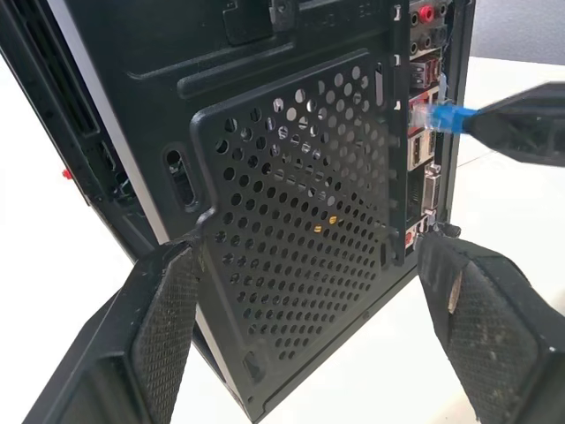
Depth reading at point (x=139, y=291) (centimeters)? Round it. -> ~7 centimetres
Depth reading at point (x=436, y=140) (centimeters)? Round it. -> ~21 centimetres
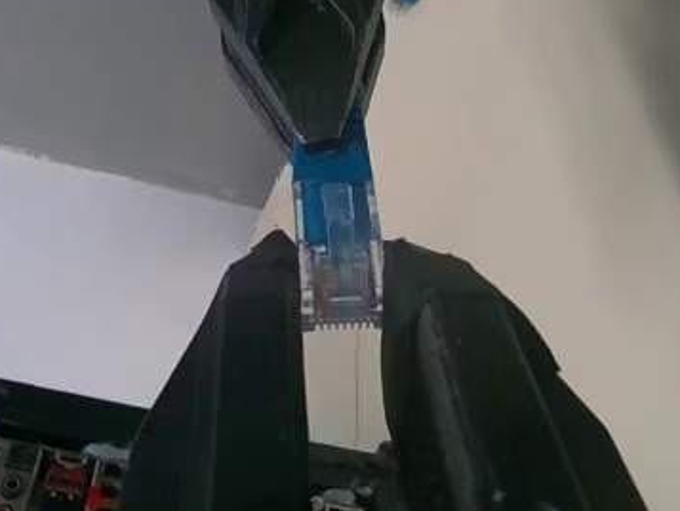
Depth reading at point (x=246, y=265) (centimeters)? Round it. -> ~9 centimetres
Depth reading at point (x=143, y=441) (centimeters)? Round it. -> ~7 centimetres
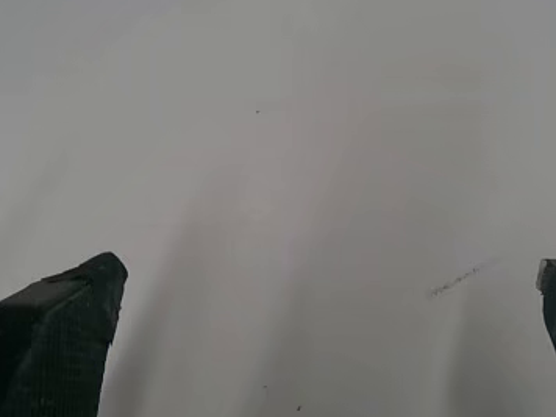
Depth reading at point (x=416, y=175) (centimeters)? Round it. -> ~16 centimetres
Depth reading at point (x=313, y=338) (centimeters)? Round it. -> ~14 centimetres
